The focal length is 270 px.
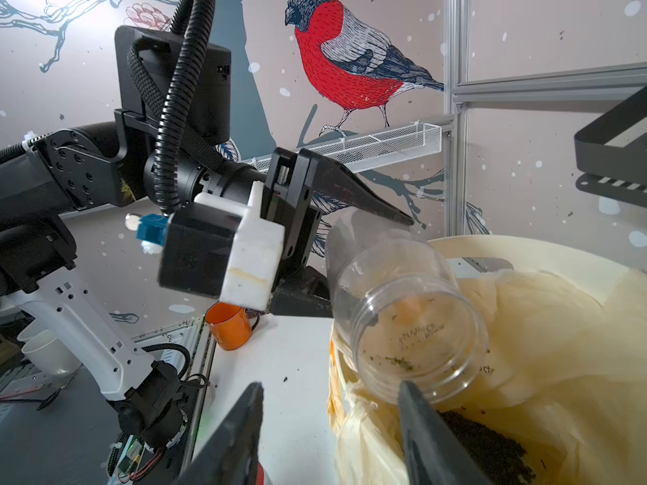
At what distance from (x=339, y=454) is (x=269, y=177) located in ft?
0.562

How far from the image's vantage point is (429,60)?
2.088ft

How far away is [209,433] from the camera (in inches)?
19.78

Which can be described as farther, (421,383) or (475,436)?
(475,436)

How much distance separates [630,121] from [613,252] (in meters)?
0.232

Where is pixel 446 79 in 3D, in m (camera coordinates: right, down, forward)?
(0.301, -0.371, 0.655)

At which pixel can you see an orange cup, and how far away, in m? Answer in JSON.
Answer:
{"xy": [228, 325], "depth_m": 0.632}

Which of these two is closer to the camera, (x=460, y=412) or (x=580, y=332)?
(x=580, y=332)

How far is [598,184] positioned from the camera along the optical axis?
30.2 cm

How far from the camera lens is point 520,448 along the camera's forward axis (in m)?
0.376

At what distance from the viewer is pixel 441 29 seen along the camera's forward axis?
0.613m

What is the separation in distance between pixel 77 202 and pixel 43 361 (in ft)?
2.234

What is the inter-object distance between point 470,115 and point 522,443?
630 mm

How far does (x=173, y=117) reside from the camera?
0.423 ft

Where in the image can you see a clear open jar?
(404, 319)

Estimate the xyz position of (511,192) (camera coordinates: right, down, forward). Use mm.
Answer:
(424, -106, 605)

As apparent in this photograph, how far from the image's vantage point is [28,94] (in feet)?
1.750

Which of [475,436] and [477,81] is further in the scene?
[477,81]

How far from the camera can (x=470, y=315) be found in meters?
0.126
